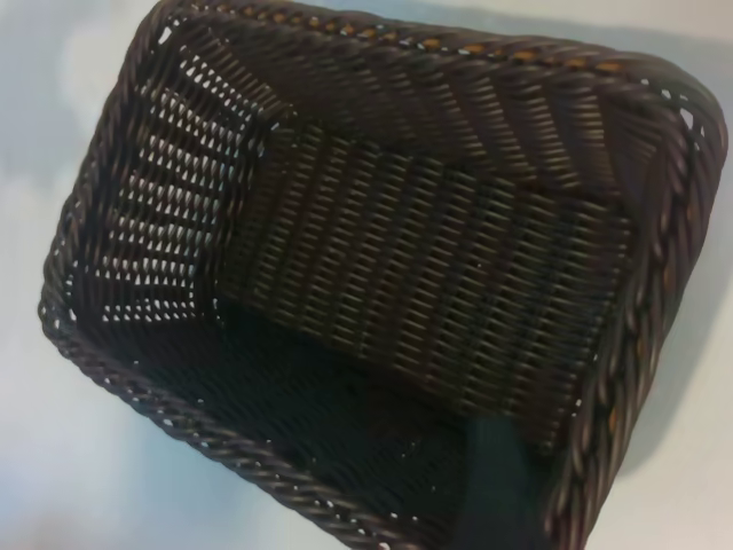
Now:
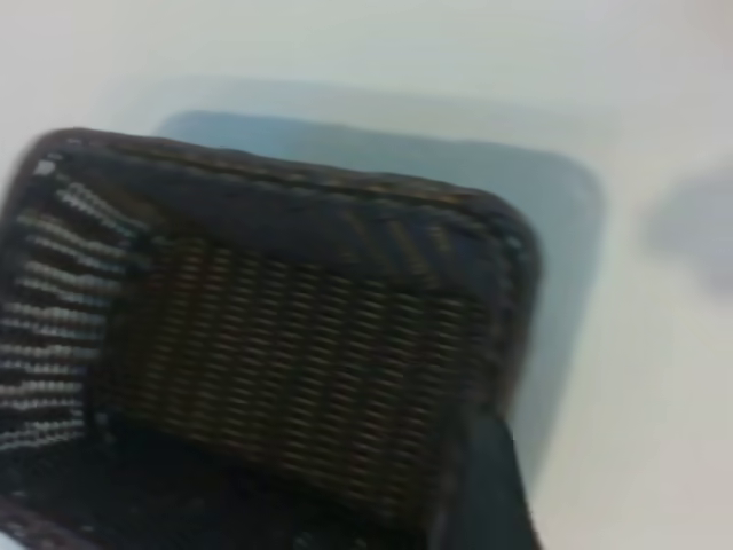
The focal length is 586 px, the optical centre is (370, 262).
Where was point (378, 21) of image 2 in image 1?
out of view
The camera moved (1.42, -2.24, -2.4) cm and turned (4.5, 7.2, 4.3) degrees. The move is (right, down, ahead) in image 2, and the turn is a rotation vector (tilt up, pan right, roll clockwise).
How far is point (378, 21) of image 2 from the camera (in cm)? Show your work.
Same point in image 1: out of view, so can't triangulate
Depth by eye ≈ 35.2 cm
